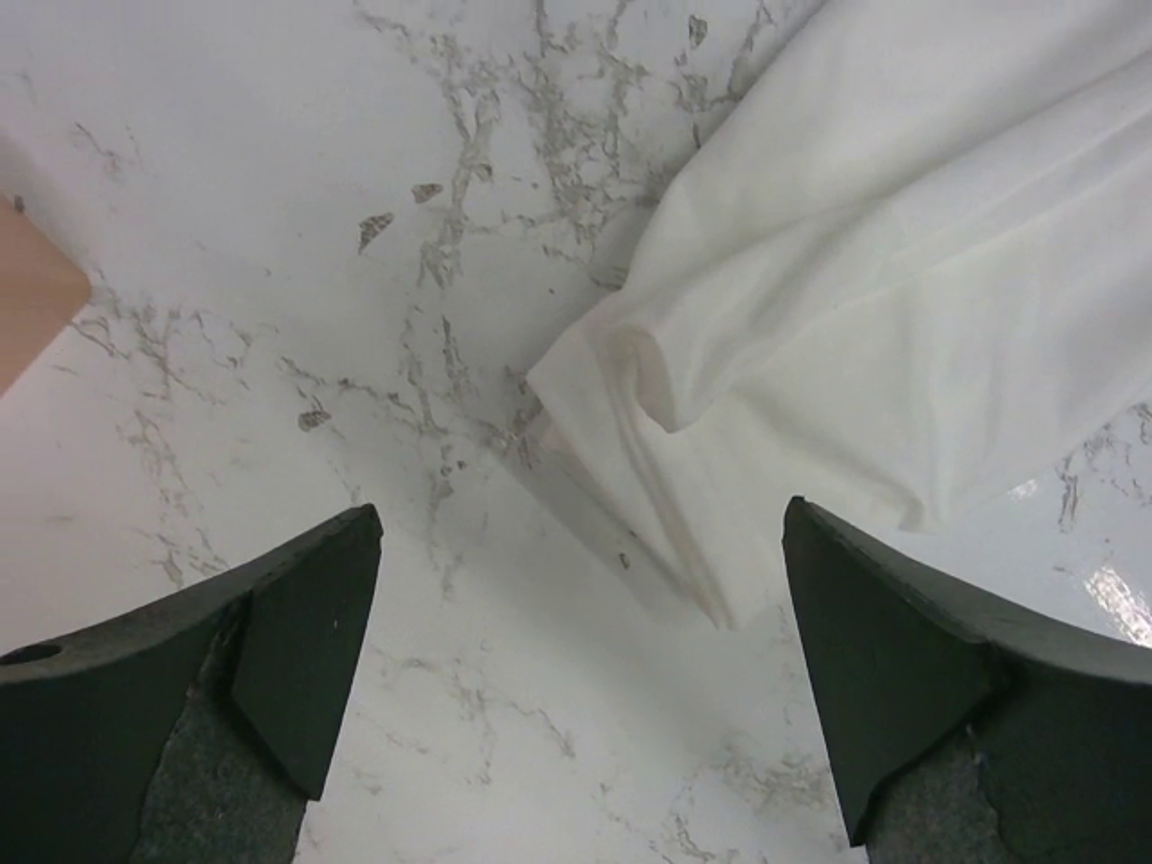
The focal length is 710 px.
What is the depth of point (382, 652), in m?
0.238
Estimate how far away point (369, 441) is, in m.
0.226
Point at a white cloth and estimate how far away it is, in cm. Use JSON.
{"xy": [882, 306], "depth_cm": 20.2}
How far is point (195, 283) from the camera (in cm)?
21.8
